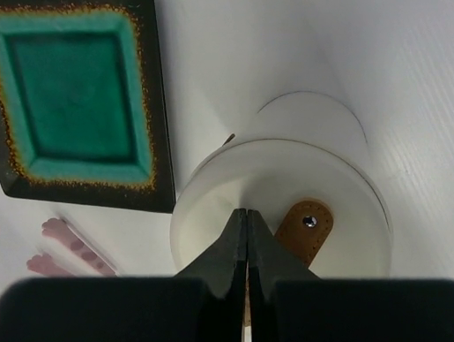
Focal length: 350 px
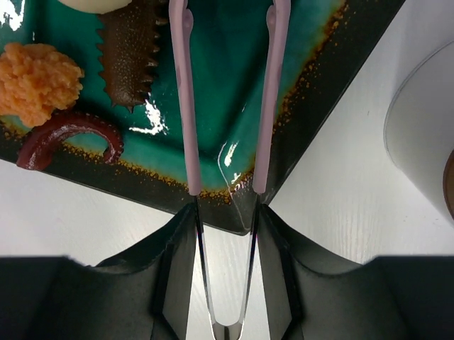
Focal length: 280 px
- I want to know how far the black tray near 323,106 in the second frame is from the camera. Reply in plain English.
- It's about 0.154 metres away.
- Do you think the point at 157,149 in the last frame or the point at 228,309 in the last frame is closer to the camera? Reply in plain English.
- The point at 157,149 in the last frame is the nearer one.
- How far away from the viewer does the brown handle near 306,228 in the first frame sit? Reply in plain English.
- The camera is 0.139 metres from the brown handle near 306,228 in the first frame.
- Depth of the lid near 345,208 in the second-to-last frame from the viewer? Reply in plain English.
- It's about 0.138 metres away.
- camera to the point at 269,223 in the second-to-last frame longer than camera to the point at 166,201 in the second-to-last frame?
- no
